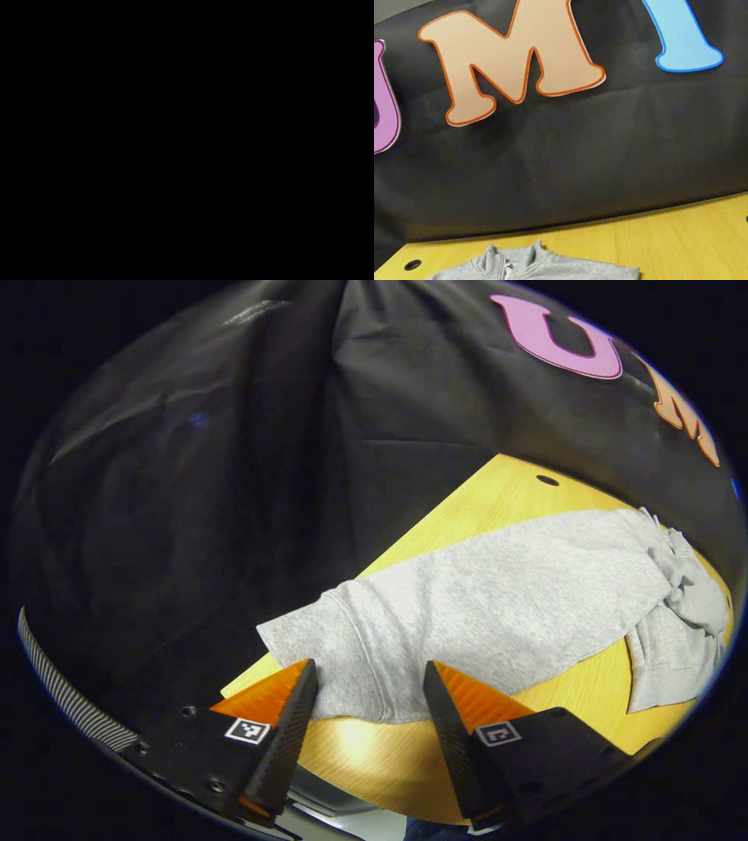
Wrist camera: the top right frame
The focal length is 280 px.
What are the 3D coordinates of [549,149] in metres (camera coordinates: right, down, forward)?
(-0.025, 0.023, 0.591)

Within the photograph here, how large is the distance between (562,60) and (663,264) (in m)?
0.495

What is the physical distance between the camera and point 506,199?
61.1 centimetres

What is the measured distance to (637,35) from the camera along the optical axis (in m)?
0.575

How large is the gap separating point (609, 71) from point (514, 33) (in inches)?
9.15

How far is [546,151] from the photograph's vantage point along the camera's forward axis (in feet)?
1.943

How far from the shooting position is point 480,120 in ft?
1.958

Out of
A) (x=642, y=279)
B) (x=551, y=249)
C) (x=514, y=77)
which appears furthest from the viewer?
(x=514, y=77)

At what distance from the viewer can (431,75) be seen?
0.585 metres

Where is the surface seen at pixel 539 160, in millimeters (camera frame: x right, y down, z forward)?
(-46, 50, 594)

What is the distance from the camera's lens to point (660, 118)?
569mm

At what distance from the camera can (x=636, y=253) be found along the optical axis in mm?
419

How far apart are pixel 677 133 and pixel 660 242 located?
0.274 meters

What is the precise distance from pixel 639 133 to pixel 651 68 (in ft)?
0.556

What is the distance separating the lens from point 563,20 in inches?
22.61

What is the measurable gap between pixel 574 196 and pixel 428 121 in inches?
15.70

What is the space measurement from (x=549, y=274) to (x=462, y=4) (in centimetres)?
70.4

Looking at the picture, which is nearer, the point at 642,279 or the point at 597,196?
the point at 642,279

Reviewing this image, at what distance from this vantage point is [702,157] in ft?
1.833

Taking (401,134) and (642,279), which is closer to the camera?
(642,279)

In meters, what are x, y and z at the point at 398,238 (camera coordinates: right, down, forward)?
(-0.491, 0.307, 0.658)

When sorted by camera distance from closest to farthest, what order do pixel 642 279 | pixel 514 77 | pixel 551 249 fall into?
pixel 642 279 < pixel 551 249 < pixel 514 77
